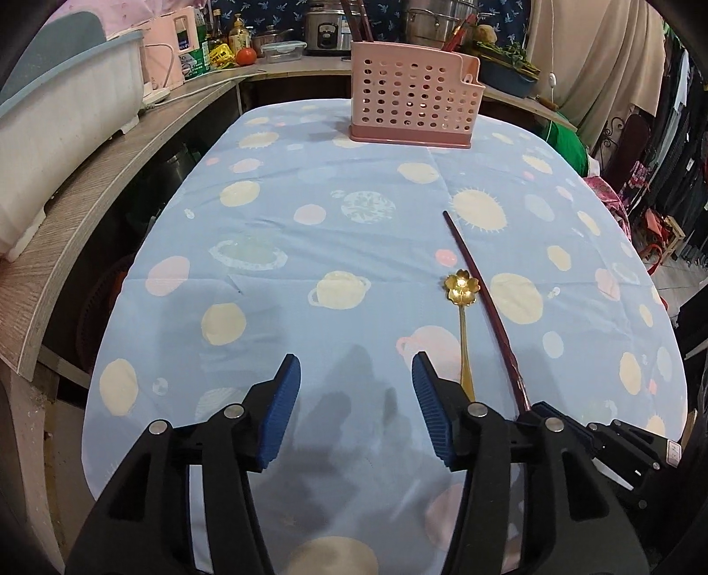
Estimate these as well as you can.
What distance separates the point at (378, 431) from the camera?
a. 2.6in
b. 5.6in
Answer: b.
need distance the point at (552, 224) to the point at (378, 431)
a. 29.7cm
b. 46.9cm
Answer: a.
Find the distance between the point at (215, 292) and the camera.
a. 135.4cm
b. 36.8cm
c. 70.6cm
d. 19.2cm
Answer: d.
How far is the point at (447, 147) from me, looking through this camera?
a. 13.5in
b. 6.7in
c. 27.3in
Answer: a.
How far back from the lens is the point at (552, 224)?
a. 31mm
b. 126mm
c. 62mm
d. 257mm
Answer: d.
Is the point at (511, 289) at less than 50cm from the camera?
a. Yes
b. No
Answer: a.
